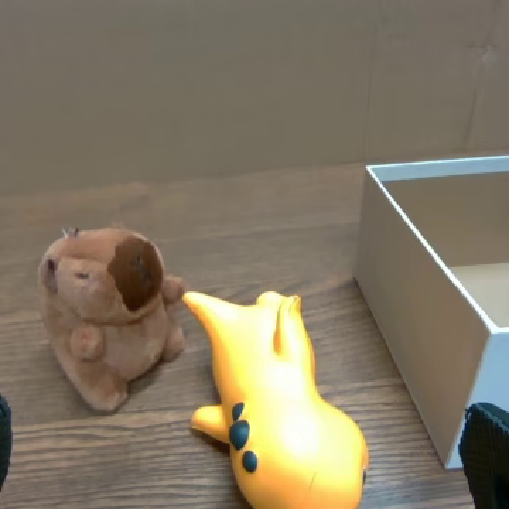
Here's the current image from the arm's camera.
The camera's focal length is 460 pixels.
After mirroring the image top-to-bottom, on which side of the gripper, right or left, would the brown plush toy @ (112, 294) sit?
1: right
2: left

2

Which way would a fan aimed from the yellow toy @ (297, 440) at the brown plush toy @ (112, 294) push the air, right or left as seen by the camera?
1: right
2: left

2

